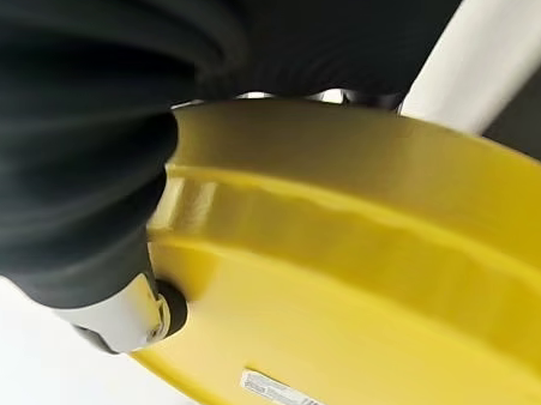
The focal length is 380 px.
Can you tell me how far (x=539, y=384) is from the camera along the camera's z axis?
0.063 metres

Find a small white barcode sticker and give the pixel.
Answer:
(310,404)

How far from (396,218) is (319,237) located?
13 millimetres

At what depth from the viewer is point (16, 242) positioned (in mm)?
54

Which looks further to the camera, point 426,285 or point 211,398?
point 211,398

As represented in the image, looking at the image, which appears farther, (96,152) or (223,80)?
(223,80)

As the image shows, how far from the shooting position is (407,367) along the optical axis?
0.104 metres

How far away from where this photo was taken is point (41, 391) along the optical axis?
40.0 centimetres

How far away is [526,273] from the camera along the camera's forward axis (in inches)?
2.48

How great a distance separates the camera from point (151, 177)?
0.206 ft

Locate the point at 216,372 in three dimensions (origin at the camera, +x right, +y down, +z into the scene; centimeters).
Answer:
(-2.6, 8.2, 17.2)

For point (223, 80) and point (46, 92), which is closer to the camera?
point (46, 92)

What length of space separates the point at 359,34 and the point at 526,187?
0.039 m

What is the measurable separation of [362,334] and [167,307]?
0.060 metres

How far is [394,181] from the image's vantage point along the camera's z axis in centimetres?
6.9

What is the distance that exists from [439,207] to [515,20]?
0.479ft

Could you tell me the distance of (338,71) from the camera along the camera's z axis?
80 mm

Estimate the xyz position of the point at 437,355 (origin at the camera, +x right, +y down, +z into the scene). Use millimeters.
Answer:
(42, 39, 94)
